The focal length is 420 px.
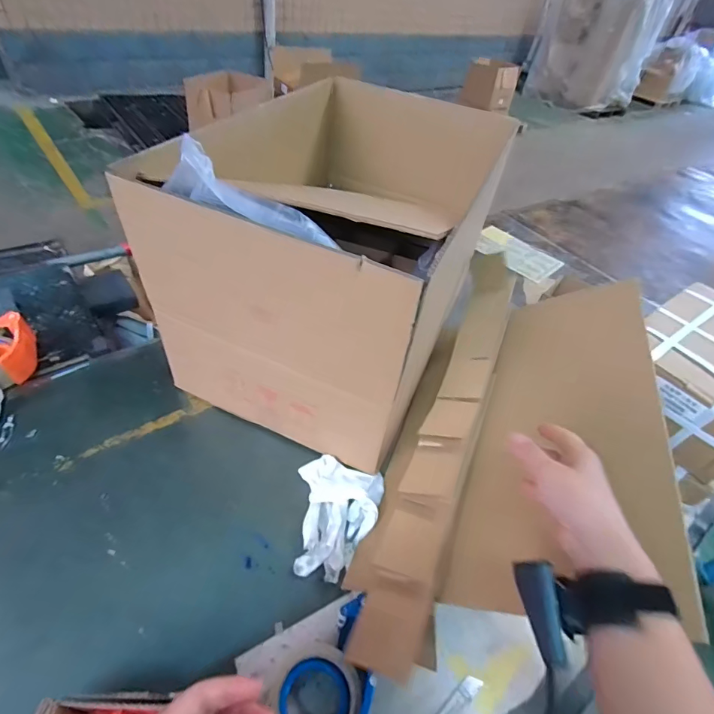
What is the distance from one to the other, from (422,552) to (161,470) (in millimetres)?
405

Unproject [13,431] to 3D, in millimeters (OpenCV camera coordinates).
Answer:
(-537, 117, 653)

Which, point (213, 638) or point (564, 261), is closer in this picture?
point (213, 638)

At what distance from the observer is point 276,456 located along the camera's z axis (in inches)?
26.40

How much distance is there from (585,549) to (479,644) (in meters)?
0.304

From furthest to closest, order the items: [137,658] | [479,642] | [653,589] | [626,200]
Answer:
[626,200], [479,642], [137,658], [653,589]

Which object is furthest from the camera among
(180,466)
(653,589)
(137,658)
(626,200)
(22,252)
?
(626,200)

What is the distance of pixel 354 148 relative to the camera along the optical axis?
950 mm

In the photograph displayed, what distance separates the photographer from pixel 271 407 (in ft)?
2.146

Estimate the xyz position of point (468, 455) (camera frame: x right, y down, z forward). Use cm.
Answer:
(15.3, 13.6, 57.5)

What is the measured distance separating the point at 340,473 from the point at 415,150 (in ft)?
2.465

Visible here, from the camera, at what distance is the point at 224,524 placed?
591mm

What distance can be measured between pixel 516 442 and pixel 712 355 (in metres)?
0.447

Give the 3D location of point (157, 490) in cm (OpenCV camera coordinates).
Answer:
(-29.1, 19.5, 61.0)

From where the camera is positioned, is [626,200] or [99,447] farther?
[626,200]

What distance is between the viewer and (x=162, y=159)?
53.1cm

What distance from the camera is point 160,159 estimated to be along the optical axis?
52.8cm

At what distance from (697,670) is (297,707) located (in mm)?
401

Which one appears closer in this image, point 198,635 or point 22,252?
point 198,635

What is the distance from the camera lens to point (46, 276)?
2.951 feet

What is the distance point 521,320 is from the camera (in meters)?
0.789

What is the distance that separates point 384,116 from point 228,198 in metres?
0.647

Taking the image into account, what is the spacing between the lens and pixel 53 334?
2.624 ft
